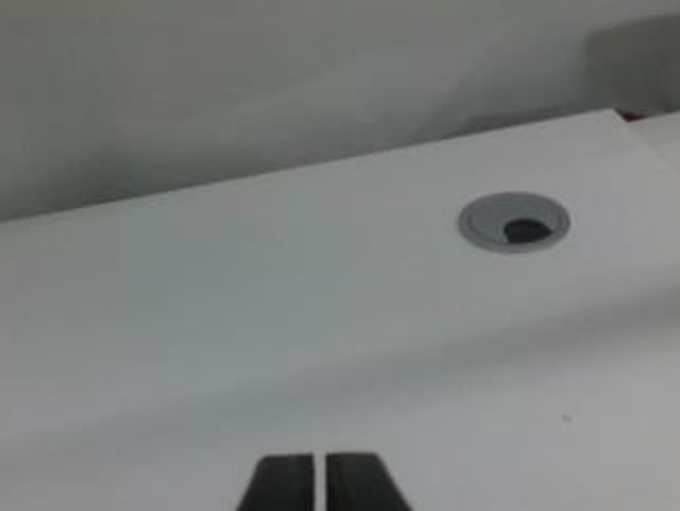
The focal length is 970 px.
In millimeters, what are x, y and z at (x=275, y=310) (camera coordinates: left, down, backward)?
(31, 27, -468)

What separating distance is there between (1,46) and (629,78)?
0.405 meters

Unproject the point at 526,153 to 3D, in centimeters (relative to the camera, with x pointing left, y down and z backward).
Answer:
(-11.0, -6.0, -58.6)

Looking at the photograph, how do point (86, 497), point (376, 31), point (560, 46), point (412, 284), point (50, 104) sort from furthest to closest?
1. point (560, 46)
2. point (376, 31)
3. point (50, 104)
4. point (412, 284)
5. point (86, 497)

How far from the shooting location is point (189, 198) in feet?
1.850

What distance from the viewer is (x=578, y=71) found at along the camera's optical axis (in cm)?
64.9

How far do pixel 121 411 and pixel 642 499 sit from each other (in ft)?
0.691

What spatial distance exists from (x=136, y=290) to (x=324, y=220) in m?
0.114

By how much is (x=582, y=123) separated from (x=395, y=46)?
0.414ft

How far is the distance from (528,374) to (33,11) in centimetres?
31.2

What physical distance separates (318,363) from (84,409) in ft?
0.342

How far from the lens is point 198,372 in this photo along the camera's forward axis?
0.431 m

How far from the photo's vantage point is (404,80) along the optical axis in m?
0.605

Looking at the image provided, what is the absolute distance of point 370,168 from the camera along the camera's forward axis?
0.581 meters

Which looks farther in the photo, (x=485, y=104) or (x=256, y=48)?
(x=485, y=104)

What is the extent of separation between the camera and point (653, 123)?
618mm

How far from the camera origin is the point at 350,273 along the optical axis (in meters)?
0.490

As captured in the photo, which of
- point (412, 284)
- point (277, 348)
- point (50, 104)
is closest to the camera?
point (277, 348)

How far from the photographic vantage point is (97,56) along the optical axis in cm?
52.8

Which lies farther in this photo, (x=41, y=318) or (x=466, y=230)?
(x=466, y=230)

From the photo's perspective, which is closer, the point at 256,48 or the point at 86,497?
the point at 86,497

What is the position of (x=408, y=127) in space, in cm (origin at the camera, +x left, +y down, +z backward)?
(-4.4, -8.1, -62.5)

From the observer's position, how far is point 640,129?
2.015 ft
